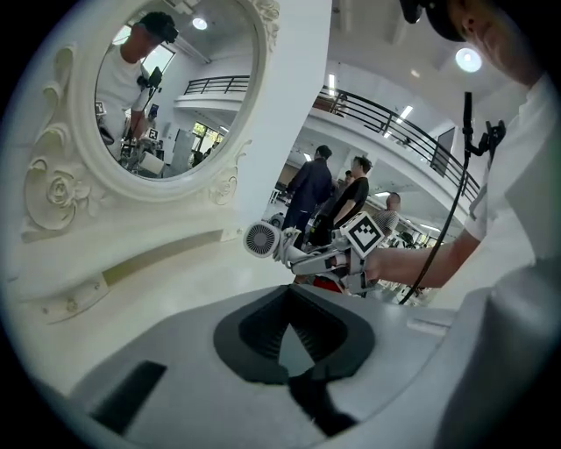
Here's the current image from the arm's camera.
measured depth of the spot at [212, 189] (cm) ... 46.9
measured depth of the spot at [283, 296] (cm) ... 9.4
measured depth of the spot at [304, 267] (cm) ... 26.7
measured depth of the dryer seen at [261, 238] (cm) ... 26.9
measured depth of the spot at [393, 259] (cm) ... 23.7
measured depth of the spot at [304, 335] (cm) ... 8.2
